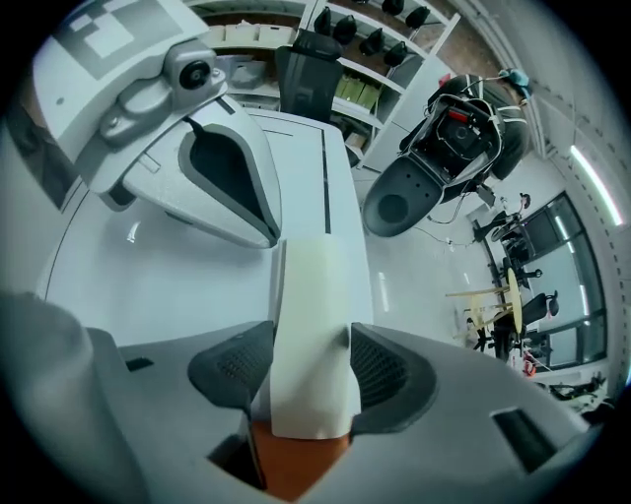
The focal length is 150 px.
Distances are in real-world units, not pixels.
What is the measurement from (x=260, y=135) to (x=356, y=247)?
153 millimetres

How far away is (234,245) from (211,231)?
54 mm

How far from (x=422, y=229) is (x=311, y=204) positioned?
2022 mm

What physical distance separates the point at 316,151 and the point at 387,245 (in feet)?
4.340

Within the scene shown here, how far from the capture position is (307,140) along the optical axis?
0.262 meters

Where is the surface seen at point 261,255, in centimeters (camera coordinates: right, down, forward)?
(-5.2, 0.5, 14.2)

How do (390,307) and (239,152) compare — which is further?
(390,307)

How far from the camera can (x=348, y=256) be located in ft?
0.562

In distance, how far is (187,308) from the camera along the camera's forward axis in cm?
10.3

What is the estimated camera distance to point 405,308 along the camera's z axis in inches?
44.93

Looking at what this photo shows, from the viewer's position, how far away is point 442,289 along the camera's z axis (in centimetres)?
135.4

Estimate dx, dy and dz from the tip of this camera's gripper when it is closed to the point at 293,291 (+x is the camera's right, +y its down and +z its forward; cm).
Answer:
(-1.2, -1.5, 2.5)

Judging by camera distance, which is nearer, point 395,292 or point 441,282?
point 395,292

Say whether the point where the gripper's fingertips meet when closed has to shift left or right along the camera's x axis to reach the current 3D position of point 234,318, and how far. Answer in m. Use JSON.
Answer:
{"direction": "left", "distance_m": 0.061}

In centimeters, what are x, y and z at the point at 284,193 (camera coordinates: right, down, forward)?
(-3.9, -7.4, 18.4)

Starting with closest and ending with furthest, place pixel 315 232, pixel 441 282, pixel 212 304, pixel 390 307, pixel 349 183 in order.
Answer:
pixel 212 304, pixel 315 232, pixel 349 183, pixel 390 307, pixel 441 282

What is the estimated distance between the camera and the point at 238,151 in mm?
87

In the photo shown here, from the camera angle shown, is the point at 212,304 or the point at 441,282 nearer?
the point at 212,304

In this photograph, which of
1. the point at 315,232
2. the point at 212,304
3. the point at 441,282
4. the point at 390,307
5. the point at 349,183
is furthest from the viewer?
the point at 441,282

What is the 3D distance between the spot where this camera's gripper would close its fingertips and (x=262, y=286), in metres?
0.050

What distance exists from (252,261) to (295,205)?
87 millimetres

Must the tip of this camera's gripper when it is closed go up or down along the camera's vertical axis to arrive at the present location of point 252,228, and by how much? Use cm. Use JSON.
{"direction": "up", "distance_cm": 6.8}

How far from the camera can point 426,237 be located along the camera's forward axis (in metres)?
1.611

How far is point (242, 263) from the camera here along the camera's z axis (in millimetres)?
133

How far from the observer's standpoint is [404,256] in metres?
1.367

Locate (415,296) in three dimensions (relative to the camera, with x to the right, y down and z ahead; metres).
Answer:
(0.958, 0.440, 1.215)

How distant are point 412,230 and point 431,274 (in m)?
0.544
